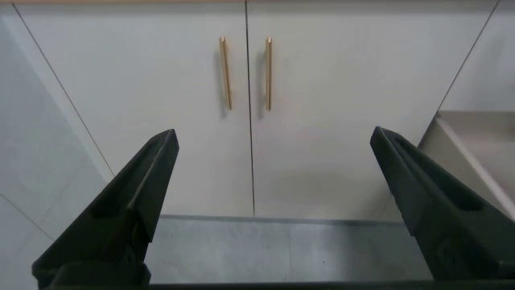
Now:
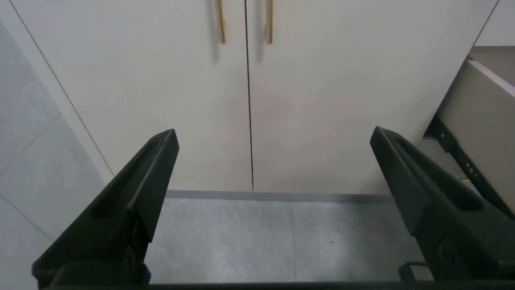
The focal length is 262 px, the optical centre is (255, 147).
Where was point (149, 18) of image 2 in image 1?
[168, 87]
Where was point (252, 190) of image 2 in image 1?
[253, 215]
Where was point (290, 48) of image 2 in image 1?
[286, 110]
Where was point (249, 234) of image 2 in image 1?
[251, 255]
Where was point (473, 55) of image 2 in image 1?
[440, 113]
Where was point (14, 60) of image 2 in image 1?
[54, 117]
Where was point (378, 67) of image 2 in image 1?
[361, 124]
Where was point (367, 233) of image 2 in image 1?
[356, 254]
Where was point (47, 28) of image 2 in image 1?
[82, 93]
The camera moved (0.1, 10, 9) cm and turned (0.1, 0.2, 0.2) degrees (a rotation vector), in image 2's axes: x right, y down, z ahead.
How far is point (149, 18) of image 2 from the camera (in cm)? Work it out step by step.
Same point in image 1: (168, 87)
Lens distortion: small
With the camera's turn undone = (168, 87) rotated by (-0.1, -0.2, -0.2) degrees = (167, 88)
Disparity in y = 88 - 18 = 70 px
Pixels from centre = 88 - 147 = -59 px
Depth = (focal length * move down - pixels from centre * move ahead) / disparity = (262 * 10 - (-59) * 9) / 70 = (2620 - (-531)) / 70 = 3151 / 70 = 45.0 cm
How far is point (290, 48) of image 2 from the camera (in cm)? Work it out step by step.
Same point in image 1: (286, 110)
Lens distortion: small
With the camera's turn undone = (286, 110) rotated by (-0.1, -0.2, -0.2) degrees = (285, 110)
Disparity in y = 110 - 48 = 62 px
Pixels from centre = 110 - 147 = -37 px
Depth = (focal length * move down - pixels from centre * move ahead) / disparity = (262 * 10 - (-37) * 9) / 62 = (2620 - (-333)) / 62 = 2953 / 62 = 47.6 cm
